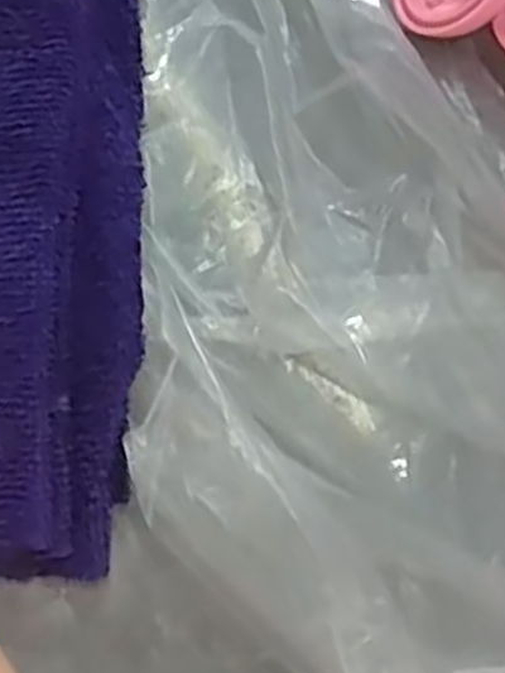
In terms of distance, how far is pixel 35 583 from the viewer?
0.20m

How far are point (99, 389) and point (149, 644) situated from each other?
0.05 meters

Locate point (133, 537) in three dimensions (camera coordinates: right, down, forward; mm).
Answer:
(-25, 41, 199)

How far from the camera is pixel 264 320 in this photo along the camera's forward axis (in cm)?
20.2

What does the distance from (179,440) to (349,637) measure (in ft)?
0.16

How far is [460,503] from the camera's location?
200 millimetres

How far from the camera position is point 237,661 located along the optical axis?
197 mm

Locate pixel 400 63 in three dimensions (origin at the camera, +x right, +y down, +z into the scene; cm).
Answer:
(3.1, -5.8, 19.5)

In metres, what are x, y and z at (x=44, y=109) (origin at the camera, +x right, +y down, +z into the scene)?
(-0.044, -0.048, 0.192)

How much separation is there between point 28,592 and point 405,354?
9.3 centimetres

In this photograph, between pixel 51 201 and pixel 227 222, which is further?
pixel 227 222

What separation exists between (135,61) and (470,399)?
10.4 centimetres

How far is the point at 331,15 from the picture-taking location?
200 millimetres

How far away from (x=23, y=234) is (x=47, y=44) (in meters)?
0.04

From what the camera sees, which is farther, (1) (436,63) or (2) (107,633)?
(1) (436,63)

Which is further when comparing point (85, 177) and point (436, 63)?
point (436, 63)

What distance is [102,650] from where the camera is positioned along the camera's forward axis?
0.20 meters

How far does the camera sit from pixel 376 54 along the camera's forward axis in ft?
0.65

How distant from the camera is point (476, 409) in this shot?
203 millimetres

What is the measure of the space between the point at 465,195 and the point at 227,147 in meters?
0.05

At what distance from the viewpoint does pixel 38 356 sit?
186 mm
